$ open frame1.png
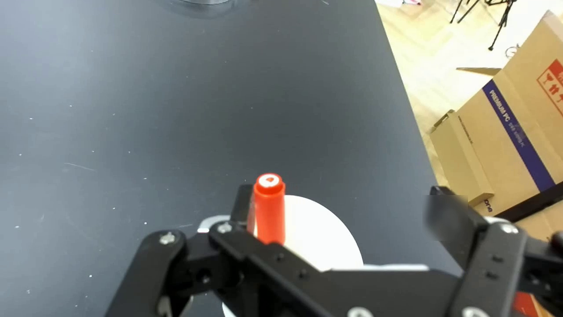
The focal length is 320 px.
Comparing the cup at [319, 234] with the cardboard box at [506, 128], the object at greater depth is the cardboard box.
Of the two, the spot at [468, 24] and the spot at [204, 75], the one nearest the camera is the spot at [204, 75].
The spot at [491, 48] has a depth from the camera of 8.0 feet.
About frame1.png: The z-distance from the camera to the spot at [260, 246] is 0.3 feet.
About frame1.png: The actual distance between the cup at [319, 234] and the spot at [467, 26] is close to 9.7 feet.
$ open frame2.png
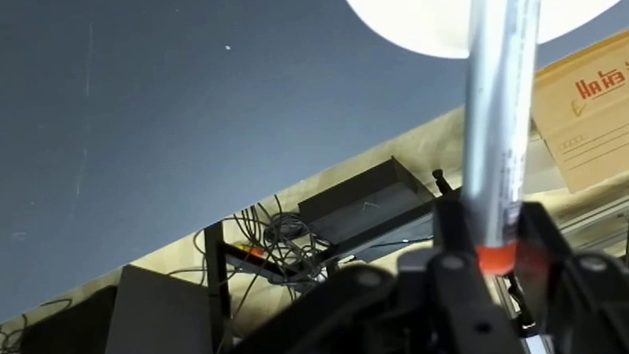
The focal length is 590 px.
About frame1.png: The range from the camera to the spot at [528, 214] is 3.8 feet.
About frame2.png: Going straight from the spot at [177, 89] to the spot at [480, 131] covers 0.7 feet.
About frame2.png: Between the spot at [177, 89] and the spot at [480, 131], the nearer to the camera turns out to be the spot at [480, 131].
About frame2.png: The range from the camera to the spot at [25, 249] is 1.4 feet.
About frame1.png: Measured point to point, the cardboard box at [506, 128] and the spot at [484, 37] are 5.3 feet apart.
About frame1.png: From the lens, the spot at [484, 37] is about 8.2 feet away.
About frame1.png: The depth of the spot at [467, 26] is 8.3 feet.
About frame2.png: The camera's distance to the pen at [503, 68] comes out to 0.4 feet.
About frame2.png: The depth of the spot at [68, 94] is 1.0 feet.
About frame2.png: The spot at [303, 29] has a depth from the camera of 0.9 feet.
